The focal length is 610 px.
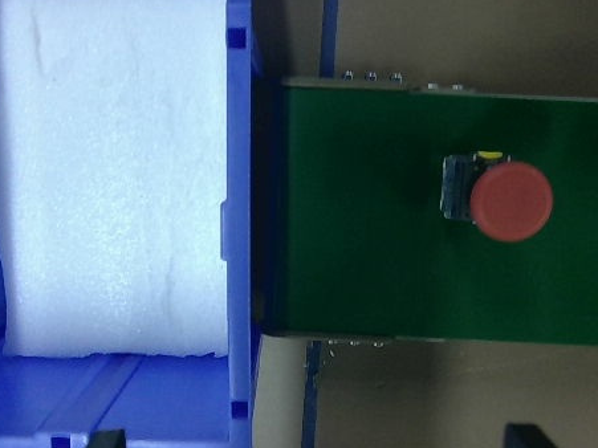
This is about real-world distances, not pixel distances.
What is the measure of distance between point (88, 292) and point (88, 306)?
10 millimetres

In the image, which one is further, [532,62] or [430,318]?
[532,62]

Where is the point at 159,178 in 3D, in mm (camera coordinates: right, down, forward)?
(-92, -30, 403)

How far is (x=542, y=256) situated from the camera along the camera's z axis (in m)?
0.37

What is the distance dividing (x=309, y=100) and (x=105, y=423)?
8.51 inches

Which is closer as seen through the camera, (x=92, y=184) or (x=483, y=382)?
(x=92, y=184)

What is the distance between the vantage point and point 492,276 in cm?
37.5

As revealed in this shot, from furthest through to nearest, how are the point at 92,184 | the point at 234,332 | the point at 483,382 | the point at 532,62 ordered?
the point at 483,382
the point at 532,62
the point at 92,184
the point at 234,332

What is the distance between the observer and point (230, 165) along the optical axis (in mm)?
303

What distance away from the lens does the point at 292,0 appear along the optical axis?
0.42 m

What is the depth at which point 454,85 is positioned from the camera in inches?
17.09

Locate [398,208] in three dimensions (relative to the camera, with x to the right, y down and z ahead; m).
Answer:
(0.059, -0.009, 0.369)

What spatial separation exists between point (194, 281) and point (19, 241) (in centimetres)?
12.1

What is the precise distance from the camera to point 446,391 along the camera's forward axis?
1.523 feet

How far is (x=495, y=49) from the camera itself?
43.0 centimetres

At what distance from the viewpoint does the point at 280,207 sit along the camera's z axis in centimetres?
36.9

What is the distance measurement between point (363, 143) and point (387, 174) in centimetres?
2.3

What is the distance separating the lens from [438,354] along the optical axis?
0.46 metres

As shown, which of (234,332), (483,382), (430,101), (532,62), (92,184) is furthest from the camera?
(483,382)

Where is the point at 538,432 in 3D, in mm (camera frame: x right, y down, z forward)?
(53, 47, 141)

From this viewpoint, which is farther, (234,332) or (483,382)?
(483,382)

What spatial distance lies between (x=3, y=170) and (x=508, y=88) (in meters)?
0.35

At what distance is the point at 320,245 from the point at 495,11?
0.21 m
